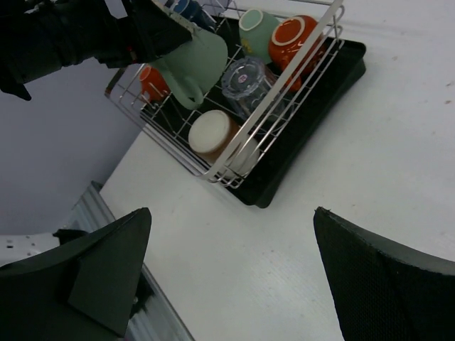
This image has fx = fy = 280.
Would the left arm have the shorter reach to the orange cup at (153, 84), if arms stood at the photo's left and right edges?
yes
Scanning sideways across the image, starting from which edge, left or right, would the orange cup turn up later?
right
